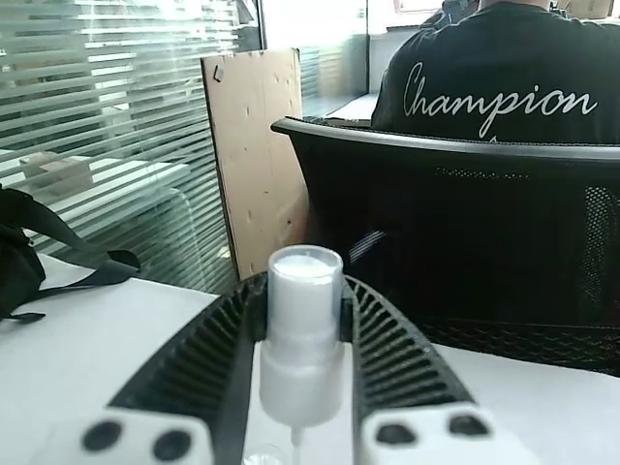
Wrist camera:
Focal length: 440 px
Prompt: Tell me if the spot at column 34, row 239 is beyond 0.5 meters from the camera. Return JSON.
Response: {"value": true}

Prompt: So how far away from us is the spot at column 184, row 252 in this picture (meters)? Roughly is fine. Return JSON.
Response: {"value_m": 1.04}

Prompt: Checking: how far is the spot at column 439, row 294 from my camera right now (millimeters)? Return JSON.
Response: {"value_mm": 577}

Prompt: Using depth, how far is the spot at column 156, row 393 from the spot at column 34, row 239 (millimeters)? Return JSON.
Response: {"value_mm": 732}

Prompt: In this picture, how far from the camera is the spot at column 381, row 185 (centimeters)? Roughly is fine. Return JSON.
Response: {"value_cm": 51}

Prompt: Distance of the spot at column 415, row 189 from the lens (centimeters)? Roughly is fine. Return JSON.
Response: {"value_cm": 50}

